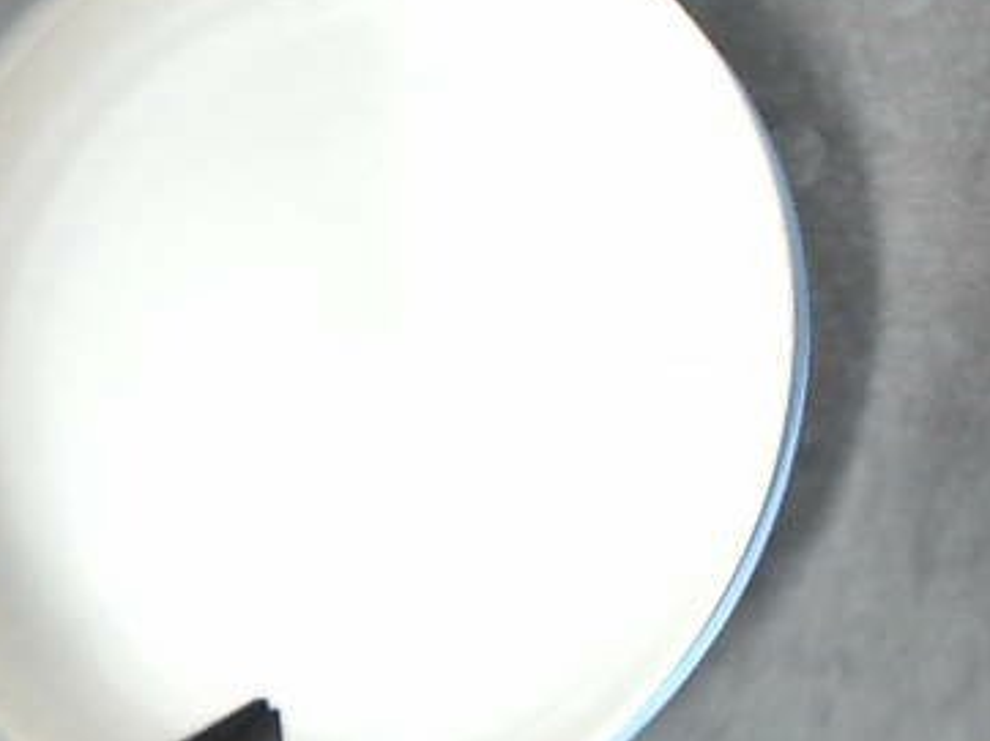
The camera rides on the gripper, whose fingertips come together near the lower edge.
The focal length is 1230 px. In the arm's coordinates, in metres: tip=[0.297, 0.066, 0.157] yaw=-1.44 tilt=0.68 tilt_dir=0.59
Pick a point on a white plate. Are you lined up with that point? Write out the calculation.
White plate: pixel (337, 348)
Spot straight below the gripper: (868, 730)
Gap right in the image ≈ -0.116 m
Gap up in the image ≈ 0.084 m
Image right, in the arm's axes = (cos(yaw), sin(yaw)) = (cos(-1.44), sin(-1.44)) = (0.130, -0.991)
Image up, in the arm's axes = (-sin(yaw), cos(yaw)) = (0.991, 0.130)
Move = gap right · image right + gap up · image up = -0.116 · (0.130, -0.991) + 0.084 · (0.991, 0.130) = (0.068, 0.126) m
Target = tip + move = (0.297, 0.066) + (0.068, 0.126) = (0.365, 0.192) m
Length of the move = √(0.068² + 0.126²) = 0.143 m
Lined up (within 0.02 m)? 0.143 ≥ 0.02, so no
